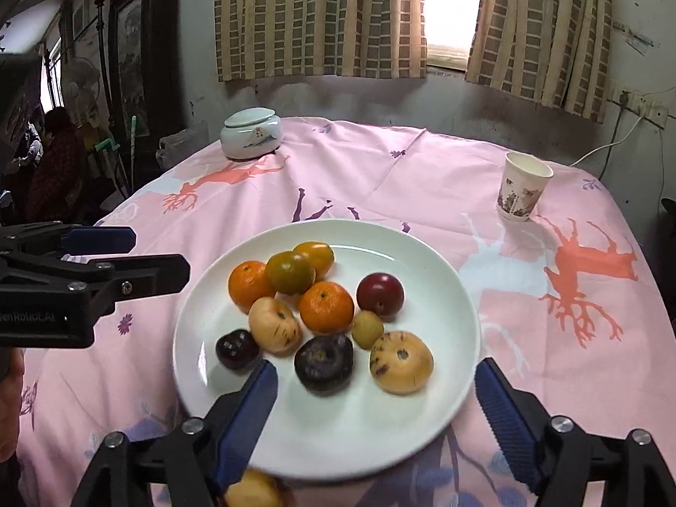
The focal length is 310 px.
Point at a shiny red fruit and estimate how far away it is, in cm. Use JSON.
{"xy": [380, 293], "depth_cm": 24.8}
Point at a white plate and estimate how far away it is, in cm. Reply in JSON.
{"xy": [361, 430], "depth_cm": 19.9}
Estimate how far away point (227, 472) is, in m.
0.06
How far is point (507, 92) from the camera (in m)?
0.76
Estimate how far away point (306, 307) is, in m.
0.24
